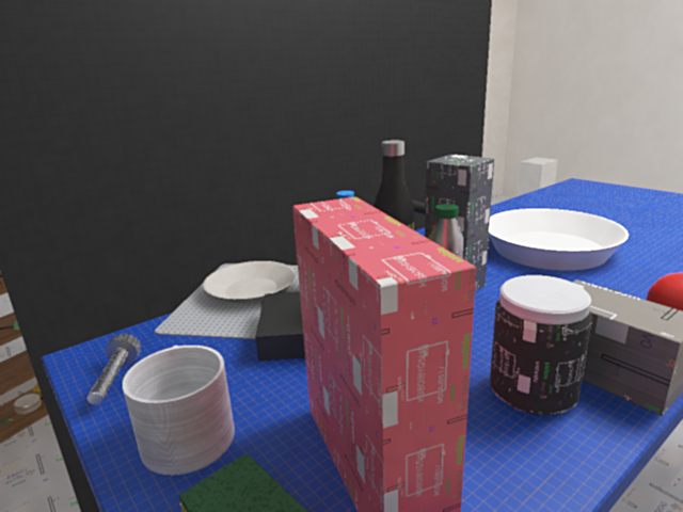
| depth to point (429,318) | 27 cm. |
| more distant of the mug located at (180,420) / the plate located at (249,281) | The plate. |
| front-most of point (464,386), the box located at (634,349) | Point (464,386). |
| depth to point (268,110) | 109 cm. |
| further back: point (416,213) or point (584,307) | Point (416,213). |
